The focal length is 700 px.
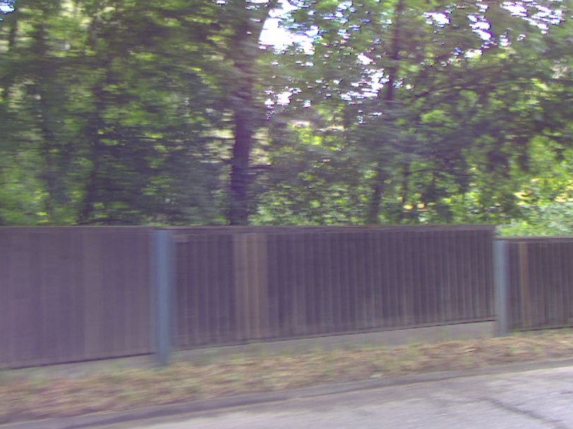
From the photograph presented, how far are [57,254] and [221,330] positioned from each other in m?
1.57

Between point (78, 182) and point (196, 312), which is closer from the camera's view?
point (196, 312)

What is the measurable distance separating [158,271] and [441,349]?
2.93 metres

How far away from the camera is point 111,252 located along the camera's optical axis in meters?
5.37

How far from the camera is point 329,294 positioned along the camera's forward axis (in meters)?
6.62

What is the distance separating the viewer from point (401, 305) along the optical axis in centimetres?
714

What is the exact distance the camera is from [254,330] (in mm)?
6164

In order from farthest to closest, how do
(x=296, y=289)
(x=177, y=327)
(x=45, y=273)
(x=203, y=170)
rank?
(x=203, y=170) → (x=296, y=289) → (x=177, y=327) → (x=45, y=273)

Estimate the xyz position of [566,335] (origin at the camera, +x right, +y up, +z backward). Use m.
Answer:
(2.97, -1.25, -8.12)

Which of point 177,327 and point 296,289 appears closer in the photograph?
point 177,327

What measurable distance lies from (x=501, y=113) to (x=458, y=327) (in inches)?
176

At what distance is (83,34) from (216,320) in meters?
3.51

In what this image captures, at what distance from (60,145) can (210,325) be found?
2.74 meters

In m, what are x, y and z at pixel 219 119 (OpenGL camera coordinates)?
(-0.89, 1.19, -9.02)

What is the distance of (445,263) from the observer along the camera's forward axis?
24.5ft

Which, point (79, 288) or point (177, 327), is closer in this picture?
point (79, 288)

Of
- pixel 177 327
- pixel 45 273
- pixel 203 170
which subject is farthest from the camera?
pixel 203 170

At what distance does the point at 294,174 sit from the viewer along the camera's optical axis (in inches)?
317

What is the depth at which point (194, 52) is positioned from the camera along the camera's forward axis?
748 centimetres

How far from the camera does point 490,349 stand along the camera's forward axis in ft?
24.0

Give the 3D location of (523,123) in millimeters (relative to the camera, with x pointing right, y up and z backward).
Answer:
(3473, 1312, -11125)

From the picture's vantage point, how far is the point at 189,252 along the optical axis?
580 cm

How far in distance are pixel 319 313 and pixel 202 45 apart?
9.46 ft
